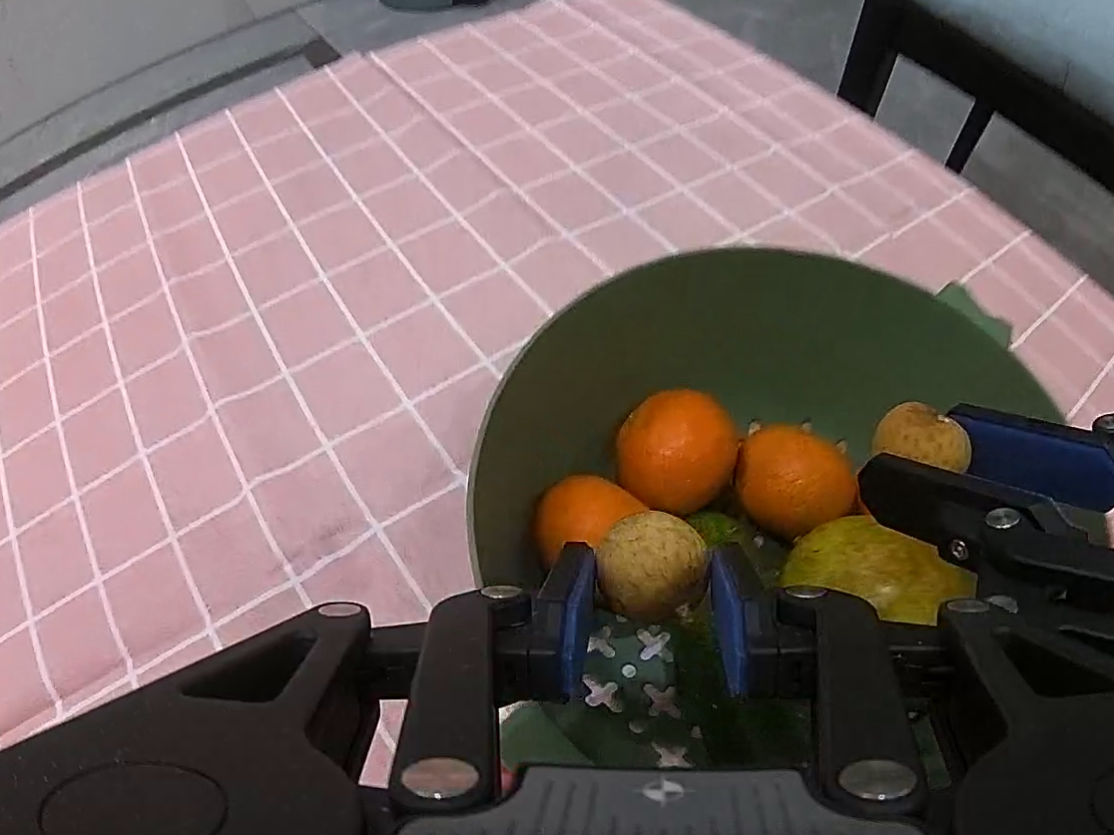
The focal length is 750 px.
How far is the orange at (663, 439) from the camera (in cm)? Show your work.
Real span ≈ 4.0 cm
Edges: (631, 414), (724, 485)
Span in pixels = √((724 − 631)² + (485 − 414)²) = 117 px
Depth = focal length × real span ÷ span in pixels = 750 × 4.0 ÷ 117 = 25.6 cm
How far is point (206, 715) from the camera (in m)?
0.06
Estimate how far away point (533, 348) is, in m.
0.21
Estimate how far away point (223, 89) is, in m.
1.13
